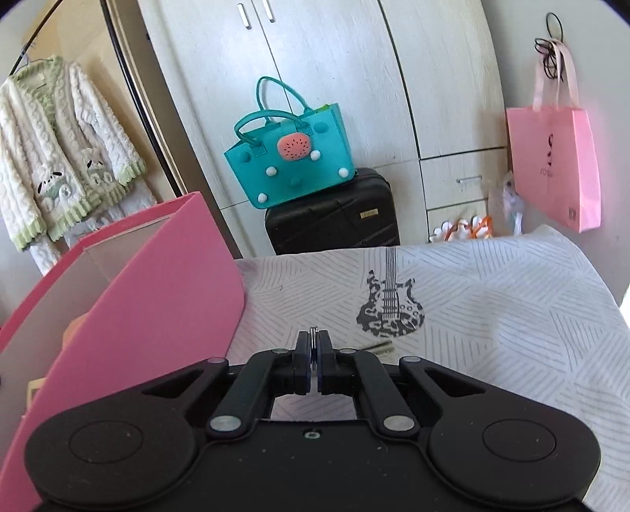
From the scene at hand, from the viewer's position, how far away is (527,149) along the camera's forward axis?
0.564 m

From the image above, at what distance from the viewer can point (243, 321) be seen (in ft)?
0.832

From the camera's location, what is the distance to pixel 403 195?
0.953 meters

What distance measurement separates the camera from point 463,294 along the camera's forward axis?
206mm

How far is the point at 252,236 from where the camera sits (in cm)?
107.5

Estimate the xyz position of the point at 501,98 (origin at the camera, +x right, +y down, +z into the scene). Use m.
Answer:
(0.638, -0.587, 0.700)

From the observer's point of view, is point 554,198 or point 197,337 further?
point 554,198

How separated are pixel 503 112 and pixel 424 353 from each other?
1.002 meters

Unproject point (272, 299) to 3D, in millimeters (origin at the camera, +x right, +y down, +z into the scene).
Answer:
(-35, 24, 267)

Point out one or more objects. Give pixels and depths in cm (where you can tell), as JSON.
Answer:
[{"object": "bed", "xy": [492, 315], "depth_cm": 18.1}, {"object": "metal key ring", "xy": [314, 335]}]

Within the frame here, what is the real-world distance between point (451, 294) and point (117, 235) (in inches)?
12.91

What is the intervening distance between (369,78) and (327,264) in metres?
0.741

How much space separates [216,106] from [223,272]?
794 mm

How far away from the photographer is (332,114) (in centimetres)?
64.9

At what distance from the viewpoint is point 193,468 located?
0.043m

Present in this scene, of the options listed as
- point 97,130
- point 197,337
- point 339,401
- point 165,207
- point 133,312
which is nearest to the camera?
point 133,312

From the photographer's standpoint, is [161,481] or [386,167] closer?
[161,481]

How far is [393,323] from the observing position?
20.7cm
